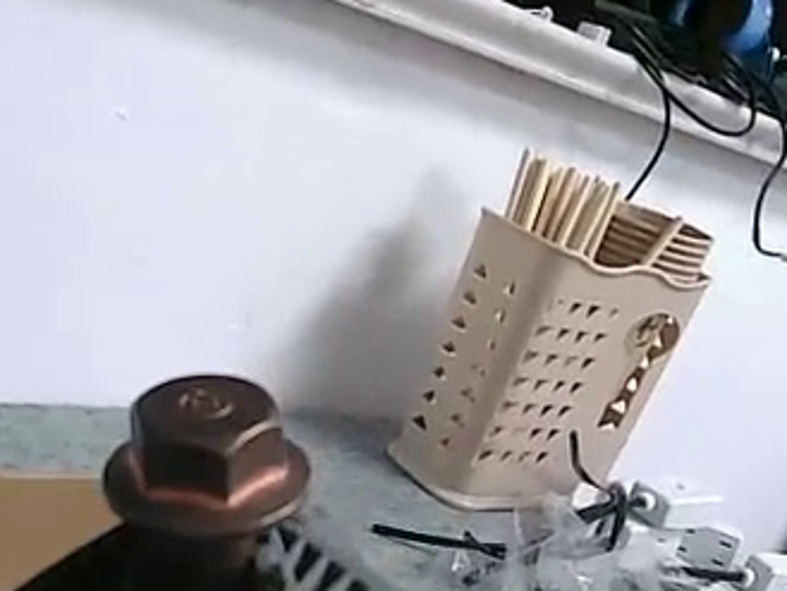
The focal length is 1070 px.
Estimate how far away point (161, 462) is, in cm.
11.4
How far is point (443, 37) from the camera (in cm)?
59.3
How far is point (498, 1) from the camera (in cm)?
60.3
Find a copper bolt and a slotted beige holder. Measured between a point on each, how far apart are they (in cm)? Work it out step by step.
Copper bolt: pixel (204, 472), depth ≈ 11.3 cm
Slotted beige holder: pixel (551, 355), depth ≈ 60.5 cm
Difference in the image plane ≈ 17.8 cm
Depth difference = 60.5 − 11.3 = 49.2 cm
Straight-line distance = √(difference in the image plane² + depth difference²) = √(17.8² + 49.2²) = 52.3 cm
